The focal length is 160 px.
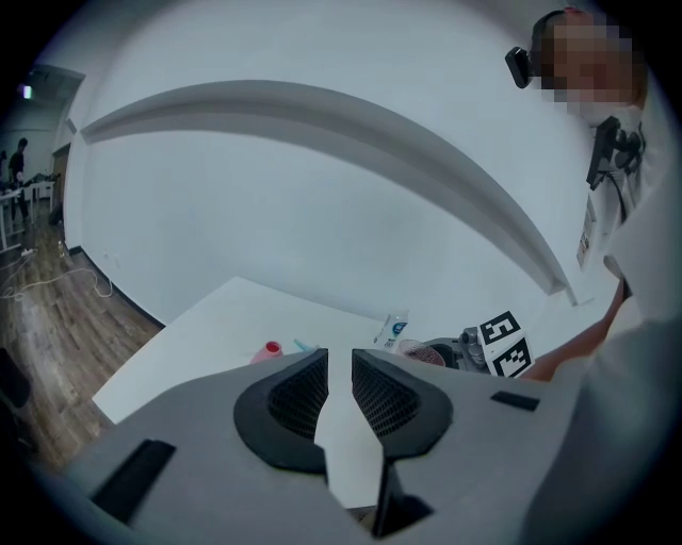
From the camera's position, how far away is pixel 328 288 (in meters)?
0.686

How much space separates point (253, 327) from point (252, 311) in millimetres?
74

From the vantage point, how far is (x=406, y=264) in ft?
2.180

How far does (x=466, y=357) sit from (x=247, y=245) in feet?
2.518

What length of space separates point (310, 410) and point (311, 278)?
599mm

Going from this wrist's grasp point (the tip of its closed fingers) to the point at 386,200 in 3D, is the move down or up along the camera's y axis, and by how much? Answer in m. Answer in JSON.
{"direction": "up", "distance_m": 0.336}

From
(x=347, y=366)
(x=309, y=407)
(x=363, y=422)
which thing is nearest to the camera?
(x=309, y=407)

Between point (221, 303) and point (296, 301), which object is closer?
point (221, 303)

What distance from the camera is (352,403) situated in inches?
12.22

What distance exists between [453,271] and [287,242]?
762 millimetres

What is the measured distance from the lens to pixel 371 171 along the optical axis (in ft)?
1.803

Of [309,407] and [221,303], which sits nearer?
[309,407]

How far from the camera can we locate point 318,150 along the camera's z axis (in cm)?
51.8

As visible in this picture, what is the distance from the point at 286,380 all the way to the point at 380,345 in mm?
517

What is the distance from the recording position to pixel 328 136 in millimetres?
502

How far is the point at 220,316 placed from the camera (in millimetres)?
389

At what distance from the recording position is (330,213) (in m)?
0.593

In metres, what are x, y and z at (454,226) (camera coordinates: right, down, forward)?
(0.489, -0.209, 0.619)

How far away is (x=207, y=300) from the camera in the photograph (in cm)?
41.7

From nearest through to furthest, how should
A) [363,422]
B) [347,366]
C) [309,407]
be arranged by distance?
1. [309,407]
2. [363,422]
3. [347,366]

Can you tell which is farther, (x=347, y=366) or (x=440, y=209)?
(x=440, y=209)

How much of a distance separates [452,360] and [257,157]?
848 millimetres

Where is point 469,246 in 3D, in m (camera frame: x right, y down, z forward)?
(0.594, -0.127, 0.648)

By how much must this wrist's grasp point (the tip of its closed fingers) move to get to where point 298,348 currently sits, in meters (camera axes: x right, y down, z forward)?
(-0.132, 0.155, 0.301)

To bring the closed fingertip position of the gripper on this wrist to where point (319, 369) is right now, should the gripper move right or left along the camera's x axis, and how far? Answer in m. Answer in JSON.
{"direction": "left", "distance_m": 0.025}

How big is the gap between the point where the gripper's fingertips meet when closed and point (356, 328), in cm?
52.3

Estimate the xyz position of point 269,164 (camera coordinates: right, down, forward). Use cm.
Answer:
(-29.2, -42.4, 52.4)
